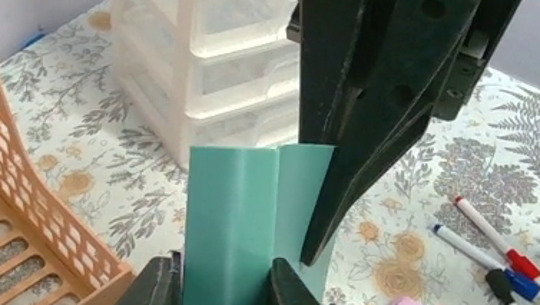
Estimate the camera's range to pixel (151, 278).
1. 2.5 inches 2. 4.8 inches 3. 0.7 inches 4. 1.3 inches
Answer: 2. 4.8 inches
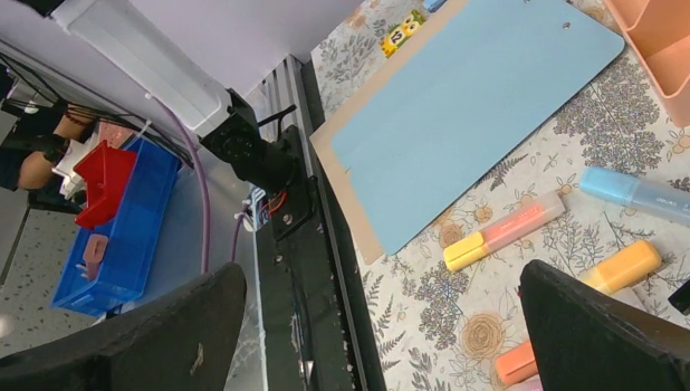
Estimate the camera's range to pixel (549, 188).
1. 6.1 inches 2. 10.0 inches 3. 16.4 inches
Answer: 3. 16.4 inches
